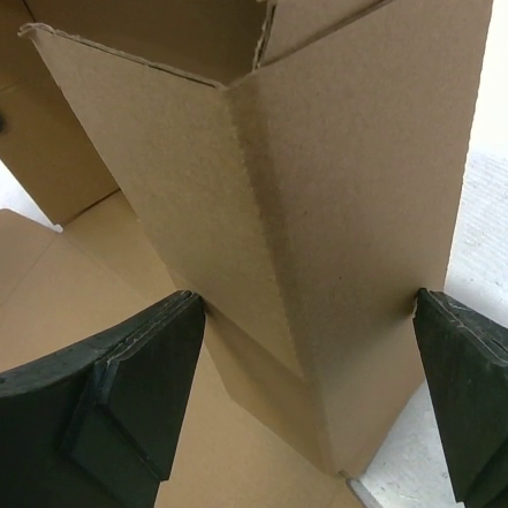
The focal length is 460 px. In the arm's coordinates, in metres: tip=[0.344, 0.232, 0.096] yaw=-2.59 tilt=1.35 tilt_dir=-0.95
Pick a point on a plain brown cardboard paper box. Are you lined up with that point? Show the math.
Plain brown cardboard paper box: pixel (274, 105)
Going straight down, the gripper lands at: (303, 287)
Gap right in the picture ≈ 0.023 m (measured parallel to the ground, though from here the point appears left of the landing spot)
Gap up in the picture ≈ -0.002 m
Picture right, in the arm's axes = (cos(yaw), sin(yaw)) = (cos(-2.59), sin(-2.59)) = (-0.852, -0.524)
Picture up, in the arm's axes = (-sin(yaw), cos(yaw)) = (0.524, -0.852)
Move = gap right × picture right + gap up × picture up = 0.023 × (-0.852, -0.524) + (-0.002) × (0.524, -0.852) = (-0.021, -0.010) m
Target = tip + move = (0.344, 0.232) + (-0.021, -0.010) = (0.323, 0.222) m
Length of the move = √((-0.021)² + (-0.010)²) = 0.023 m
Lined up (within 0.02 m)? 0.023 ≥ 0.02, so no
